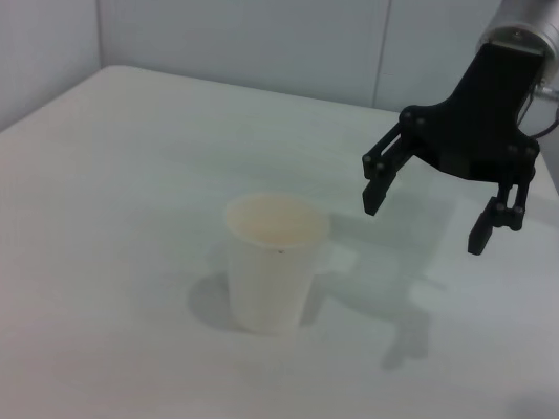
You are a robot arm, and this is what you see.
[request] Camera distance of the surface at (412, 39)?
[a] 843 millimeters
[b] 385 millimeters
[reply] a
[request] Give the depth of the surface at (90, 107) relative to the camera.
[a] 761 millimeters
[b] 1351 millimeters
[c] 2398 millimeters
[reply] a
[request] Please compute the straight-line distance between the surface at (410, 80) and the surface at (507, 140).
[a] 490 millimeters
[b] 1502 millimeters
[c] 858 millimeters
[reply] a
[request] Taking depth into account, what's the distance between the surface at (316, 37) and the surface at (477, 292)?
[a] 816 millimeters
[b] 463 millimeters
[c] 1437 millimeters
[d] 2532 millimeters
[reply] b
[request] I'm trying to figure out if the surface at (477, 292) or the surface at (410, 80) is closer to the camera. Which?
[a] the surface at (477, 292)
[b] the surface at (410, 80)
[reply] a
